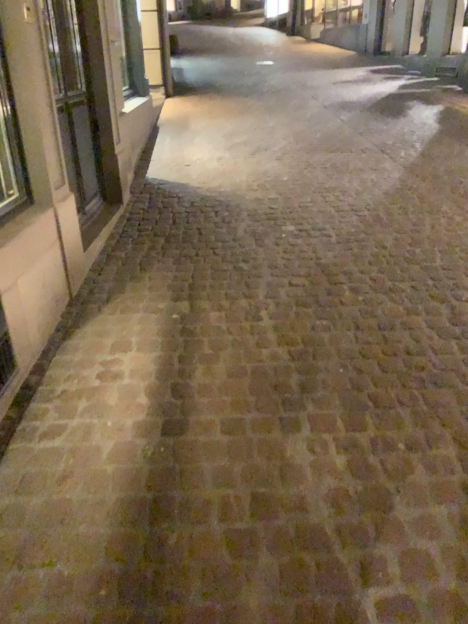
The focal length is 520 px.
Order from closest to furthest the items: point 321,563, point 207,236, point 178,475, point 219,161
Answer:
point 321,563
point 178,475
point 207,236
point 219,161

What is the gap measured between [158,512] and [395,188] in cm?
341

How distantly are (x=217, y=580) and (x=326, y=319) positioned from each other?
4.43ft

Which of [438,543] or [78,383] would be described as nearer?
[438,543]

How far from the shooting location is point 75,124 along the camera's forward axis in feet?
10.5

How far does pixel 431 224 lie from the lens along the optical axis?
344 cm

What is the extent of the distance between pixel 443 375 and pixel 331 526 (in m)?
0.86

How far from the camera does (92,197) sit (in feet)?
10.9

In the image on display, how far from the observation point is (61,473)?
162cm

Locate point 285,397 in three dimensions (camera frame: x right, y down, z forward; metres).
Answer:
(0.20, 0.35, 1.93)

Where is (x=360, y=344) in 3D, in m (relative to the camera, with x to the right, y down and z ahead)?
(0.55, 0.17, 2.23)

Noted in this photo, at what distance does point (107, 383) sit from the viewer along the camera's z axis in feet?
6.63

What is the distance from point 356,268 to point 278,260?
441 millimetres

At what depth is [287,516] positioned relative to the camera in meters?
1.48

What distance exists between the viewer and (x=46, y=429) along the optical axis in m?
1.79

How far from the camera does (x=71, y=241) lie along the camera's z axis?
2500 mm

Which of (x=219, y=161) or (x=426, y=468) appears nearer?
(x=426, y=468)

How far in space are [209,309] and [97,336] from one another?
542 millimetres

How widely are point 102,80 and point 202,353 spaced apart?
219cm

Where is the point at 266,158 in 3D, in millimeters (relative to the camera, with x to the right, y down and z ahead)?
(308, -1382, 4852)

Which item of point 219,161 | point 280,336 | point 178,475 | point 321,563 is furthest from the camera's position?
point 219,161

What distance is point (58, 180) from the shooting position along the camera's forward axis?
2.41 metres

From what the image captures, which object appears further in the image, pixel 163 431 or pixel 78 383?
pixel 78 383
